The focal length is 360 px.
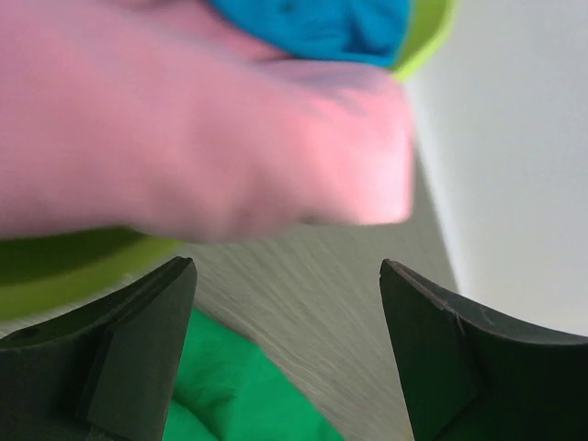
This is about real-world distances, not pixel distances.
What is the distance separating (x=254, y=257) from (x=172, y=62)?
170mm

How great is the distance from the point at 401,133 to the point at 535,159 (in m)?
0.335

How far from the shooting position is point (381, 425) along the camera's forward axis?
47.0cm

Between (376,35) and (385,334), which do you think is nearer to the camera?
(376,35)

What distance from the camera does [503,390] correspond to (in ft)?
0.209

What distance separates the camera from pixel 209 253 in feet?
0.717

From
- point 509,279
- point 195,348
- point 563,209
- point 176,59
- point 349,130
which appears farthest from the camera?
point 509,279

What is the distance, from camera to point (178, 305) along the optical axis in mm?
126

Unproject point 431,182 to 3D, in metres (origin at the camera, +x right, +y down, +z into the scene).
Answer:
(0.181, -0.053, 0.478)

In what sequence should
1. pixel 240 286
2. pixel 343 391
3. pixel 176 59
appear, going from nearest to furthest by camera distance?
pixel 176 59 → pixel 240 286 → pixel 343 391

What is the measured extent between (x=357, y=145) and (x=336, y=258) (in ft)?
0.676

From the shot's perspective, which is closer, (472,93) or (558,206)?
(472,93)

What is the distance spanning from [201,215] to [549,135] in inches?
16.07

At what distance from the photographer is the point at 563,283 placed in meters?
0.547

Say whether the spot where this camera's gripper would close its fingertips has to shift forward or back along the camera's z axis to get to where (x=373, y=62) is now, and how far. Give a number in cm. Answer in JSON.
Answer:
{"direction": "forward", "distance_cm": 3.4}

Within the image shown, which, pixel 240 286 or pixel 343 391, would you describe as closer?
pixel 240 286

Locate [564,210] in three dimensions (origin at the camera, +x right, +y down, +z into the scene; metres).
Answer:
(0.330, -0.014, 0.437)

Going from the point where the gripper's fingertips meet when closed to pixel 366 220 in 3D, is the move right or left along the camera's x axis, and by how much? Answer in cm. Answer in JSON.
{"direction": "right", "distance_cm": 3.2}

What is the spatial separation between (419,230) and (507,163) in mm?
128

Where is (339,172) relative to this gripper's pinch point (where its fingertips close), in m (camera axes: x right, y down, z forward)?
(0.019, -0.035, -0.025)

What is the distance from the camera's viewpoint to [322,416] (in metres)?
0.348

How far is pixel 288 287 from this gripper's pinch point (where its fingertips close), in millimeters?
136

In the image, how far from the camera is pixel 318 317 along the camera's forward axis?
0.319 m

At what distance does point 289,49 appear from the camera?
166mm

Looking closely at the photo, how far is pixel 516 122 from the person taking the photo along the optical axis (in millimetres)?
377

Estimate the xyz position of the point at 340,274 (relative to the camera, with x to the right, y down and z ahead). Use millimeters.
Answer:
(42, 48, 337)

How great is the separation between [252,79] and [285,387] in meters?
0.258
